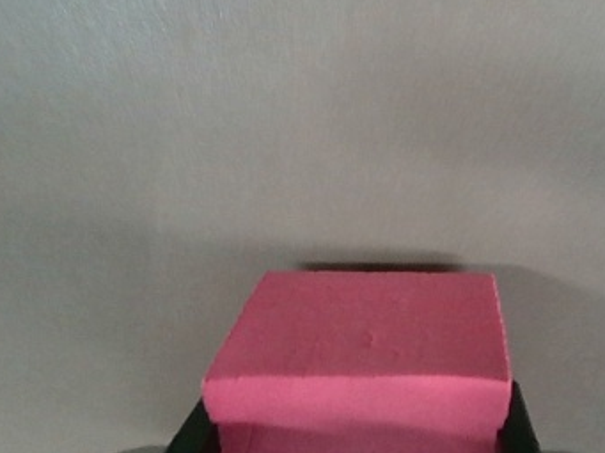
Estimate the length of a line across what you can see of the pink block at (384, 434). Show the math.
True size ≈ 5.6 cm
Edges: (220, 434), (494, 434)
Size in pixels = 494 - 220 = 274 px
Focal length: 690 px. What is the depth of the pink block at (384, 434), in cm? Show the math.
Depth = focal length · true size / size in pixels = 690 · 5.6 / 274 = 14.1 cm
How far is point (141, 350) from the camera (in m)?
0.21
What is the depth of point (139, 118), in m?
0.20
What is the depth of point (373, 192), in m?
0.20
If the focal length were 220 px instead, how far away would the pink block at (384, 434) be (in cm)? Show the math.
Depth = focal length · true size / size in pixels = 220 · 5.6 / 274 = 4.5 cm
